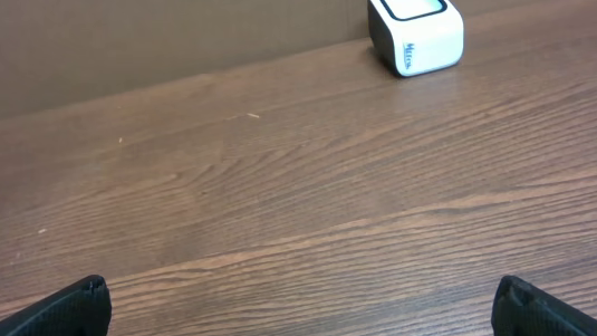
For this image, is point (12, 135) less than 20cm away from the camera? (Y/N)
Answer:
N
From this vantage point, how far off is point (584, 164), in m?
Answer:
The depth is 0.295m.
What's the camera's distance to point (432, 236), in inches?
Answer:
Point (432, 236) sits about 10.4in away.
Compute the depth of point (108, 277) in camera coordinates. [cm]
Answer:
It's about 28.4cm away.
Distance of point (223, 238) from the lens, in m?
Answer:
Looks like 0.297m.
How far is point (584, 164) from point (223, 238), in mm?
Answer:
Roughly 301mm in a straight line.
